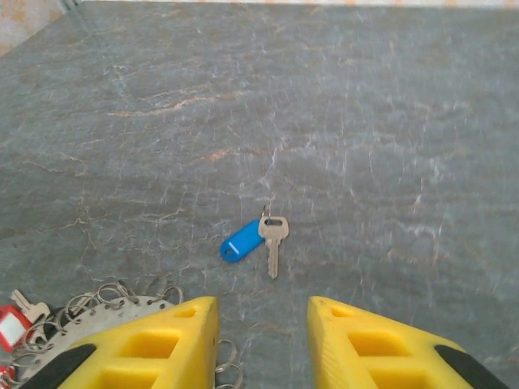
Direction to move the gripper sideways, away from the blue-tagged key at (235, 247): right.
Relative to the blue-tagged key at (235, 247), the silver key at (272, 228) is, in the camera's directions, 0.031 m to the right, 0.015 m up and 0.006 m forward.
